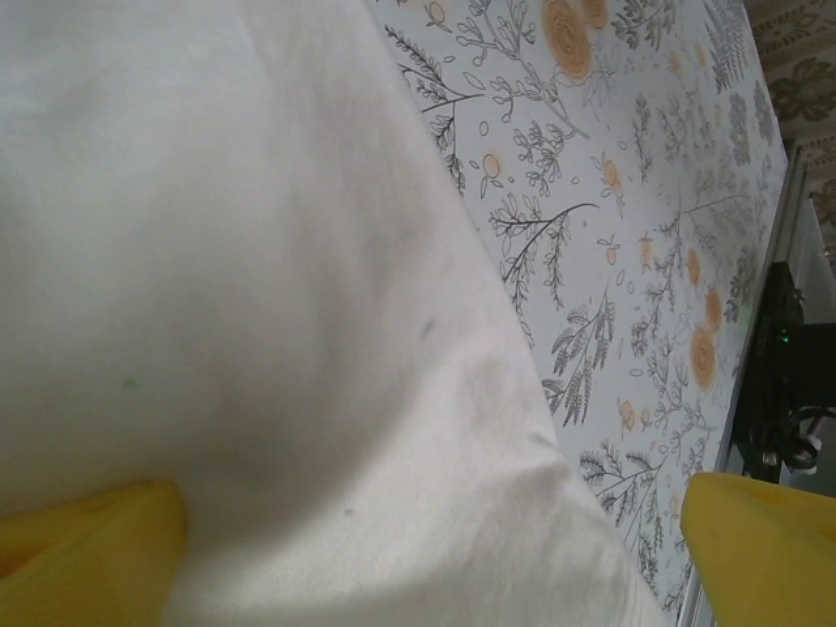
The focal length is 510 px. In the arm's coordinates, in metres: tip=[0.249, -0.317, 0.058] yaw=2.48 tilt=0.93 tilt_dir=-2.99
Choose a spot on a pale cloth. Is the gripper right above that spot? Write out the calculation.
Pale cloth: pixel (256, 312)
Spot straight below the gripper: (342, 483)
Gap right in the image ~ -0.023 m
Gap up in the image ~ 0.036 m
Image right, in the arm's axes = (cos(yaw), sin(yaw)) = (cos(2.48), sin(2.48)) = (-0.789, 0.614)
Image up, in the arm's axes = (-sin(yaw), cos(yaw)) = (-0.614, -0.789)
Move = gap right * image right + gap up * image up = -0.023 * (-0.789, 0.614) + 0.036 * (-0.614, -0.789) = (-0.004, -0.043) m
New position = tip + move = (0.249, -0.317) + (-0.004, -0.043) = (0.245, -0.360) m
Distance to move = sqrt((-0.004)**2 + (-0.043)**2) = 0.043 m
Lined up (within 0.02 m)? 0.043 >= 0.02, so no
